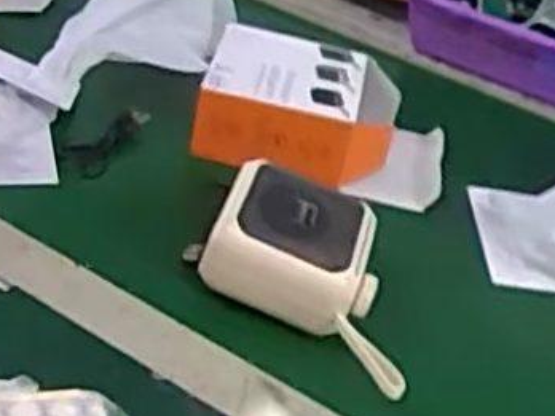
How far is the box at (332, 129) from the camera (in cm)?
75.9
